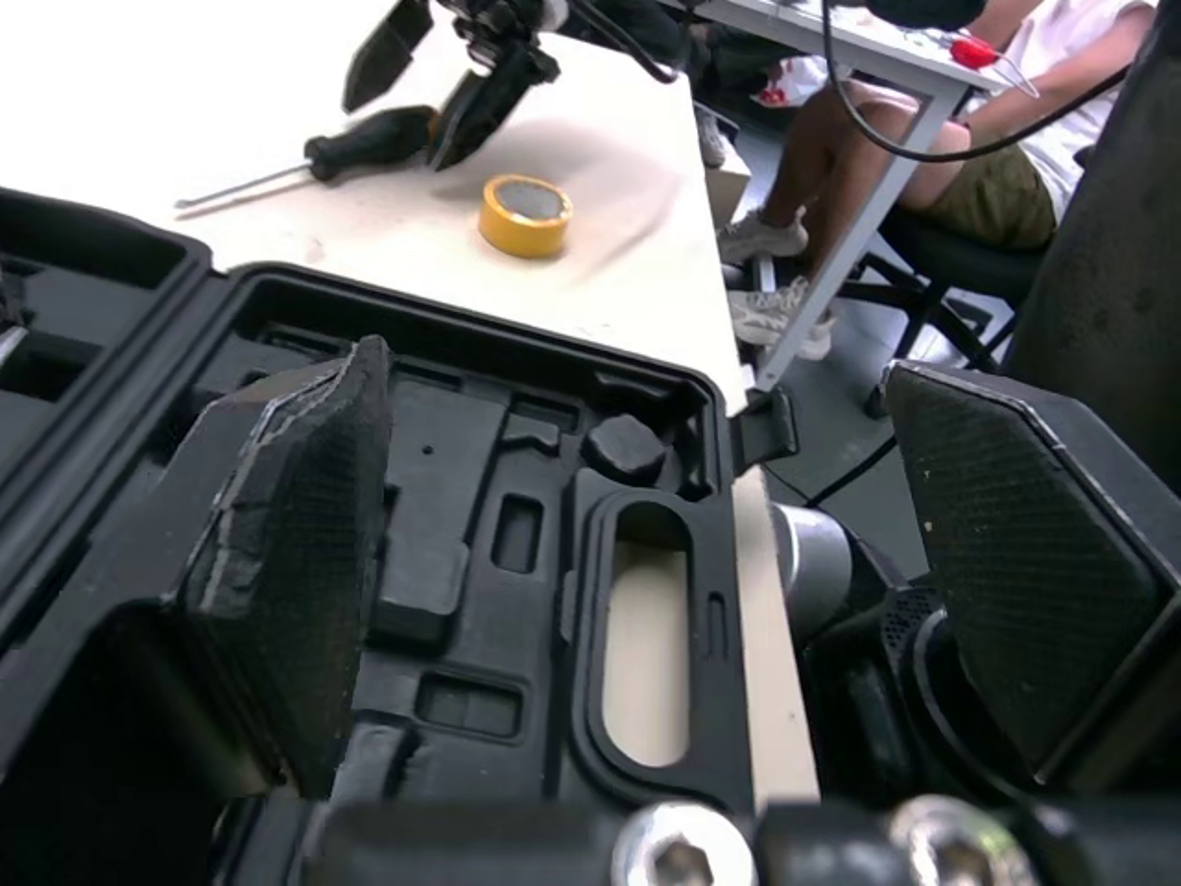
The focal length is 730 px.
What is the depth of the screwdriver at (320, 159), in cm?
38.8
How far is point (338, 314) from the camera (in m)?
0.271
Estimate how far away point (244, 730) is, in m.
0.061
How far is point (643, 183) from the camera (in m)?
0.494
